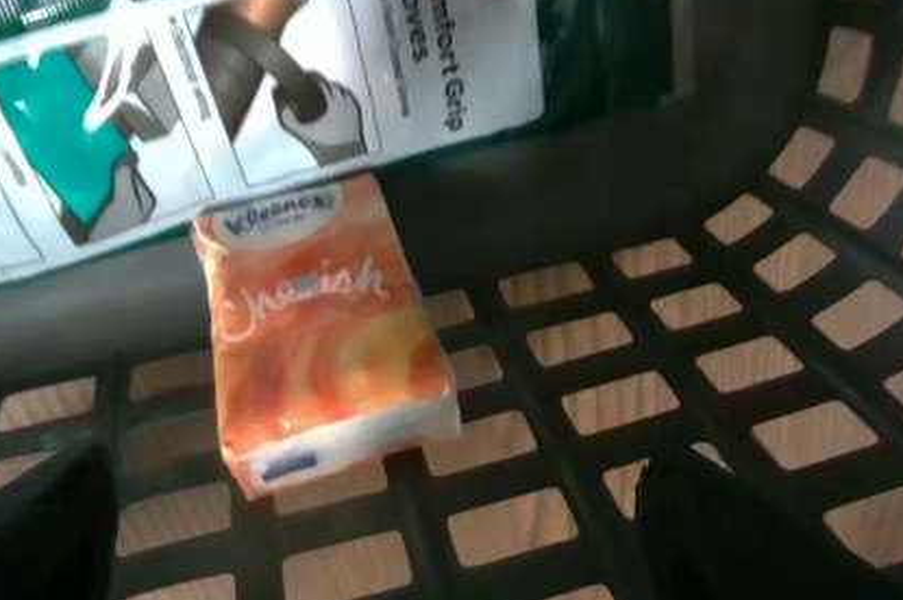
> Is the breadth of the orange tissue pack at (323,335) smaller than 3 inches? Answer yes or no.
Yes
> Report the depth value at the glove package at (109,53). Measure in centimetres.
16.5 centimetres
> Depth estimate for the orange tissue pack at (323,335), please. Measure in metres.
0.156 metres
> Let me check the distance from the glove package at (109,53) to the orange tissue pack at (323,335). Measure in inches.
3.2 inches
